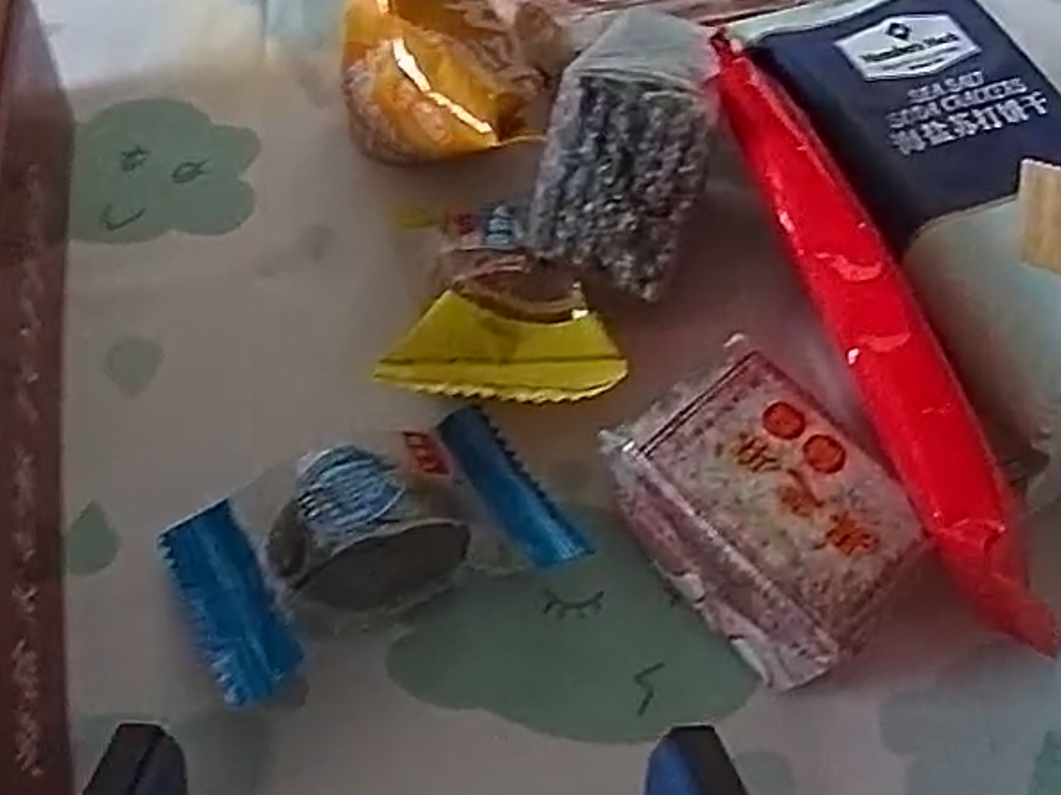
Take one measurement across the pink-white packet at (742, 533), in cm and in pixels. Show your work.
Physical size ~ 3.9 cm
Edges: (679, 597), (843, 433)
Apparent size = sqrt((843 - 679)**2 + (597 - 433)**2) = 232 px
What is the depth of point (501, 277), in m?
0.195
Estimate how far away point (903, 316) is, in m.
0.159
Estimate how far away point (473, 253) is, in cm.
20.2
